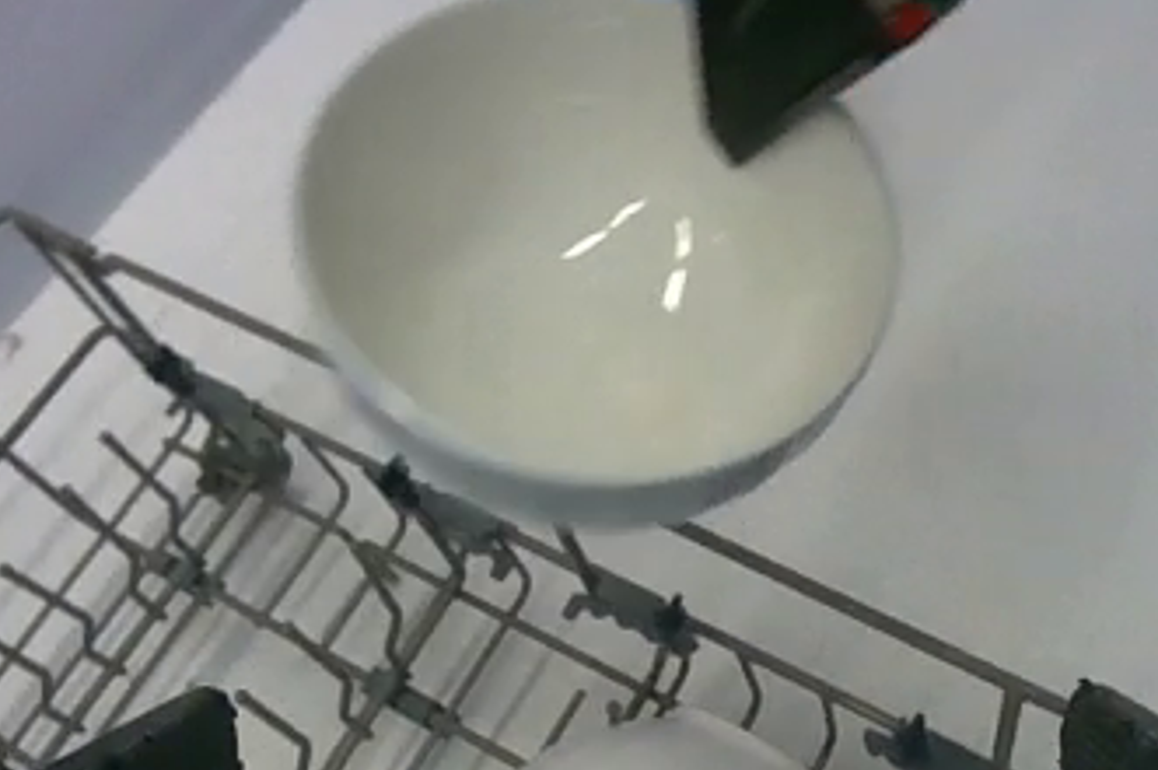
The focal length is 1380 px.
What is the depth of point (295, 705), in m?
0.527
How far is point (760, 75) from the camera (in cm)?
28.1
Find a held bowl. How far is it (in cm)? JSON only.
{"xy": [599, 253], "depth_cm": 31.3}
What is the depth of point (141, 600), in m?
0.551
